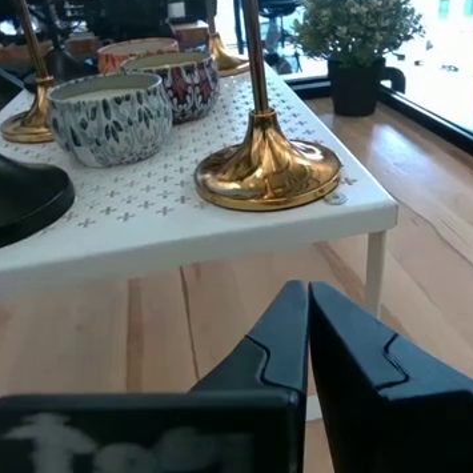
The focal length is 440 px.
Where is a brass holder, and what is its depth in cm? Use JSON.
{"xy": [268, 173], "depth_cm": 17.5}
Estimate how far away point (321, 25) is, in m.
0.574
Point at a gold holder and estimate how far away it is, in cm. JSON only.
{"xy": [25, 128], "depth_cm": 26.0}
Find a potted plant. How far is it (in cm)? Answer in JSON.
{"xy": [357, 25], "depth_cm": 55.6}
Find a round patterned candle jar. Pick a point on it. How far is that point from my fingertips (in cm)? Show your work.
Where the fingertips would meet: pixel (317, 311), depth ~ 10.9 cm
Round patterned candle jar: pixel (111, 108), depth ~ 19.5 cm
Forward = object depth - fingertip depth = 19.5 - 10.9 = 8.6 cm
Right of the fingertips ~ -8.4 cm
Down from the fingertips ~ -7.6 cm
Total distance = sqrt(forward**2 + right**2 + down**2) = sqrt(8.6**2 + (-8.4)**2 + (-7.6)**2) = 14.2 cm
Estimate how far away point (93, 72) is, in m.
0.375
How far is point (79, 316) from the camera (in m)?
0.329
